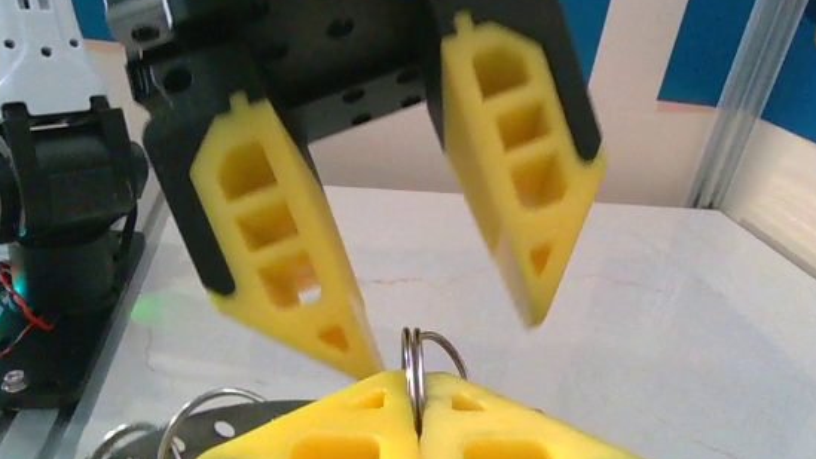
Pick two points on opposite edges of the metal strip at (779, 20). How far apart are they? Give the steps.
Real size ≈ 5.8 cm
Edge pixels: (752, 10), (796, 27)
Size in pixels = sqrt((796 - 752)^2 + (27 - 10)^2) = 47 px
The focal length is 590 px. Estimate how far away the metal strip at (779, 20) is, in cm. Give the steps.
Distance = focal length * real size / size in pixels = 590 * 5.8 / 47 = 72.8 cm
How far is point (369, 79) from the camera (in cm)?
15.5
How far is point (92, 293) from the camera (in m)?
0.400
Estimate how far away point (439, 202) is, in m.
0.691
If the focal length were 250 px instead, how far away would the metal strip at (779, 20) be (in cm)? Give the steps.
Distance = focal length * real size / size in pixels = 250 * 5.8 / 47 = 30.9 cm
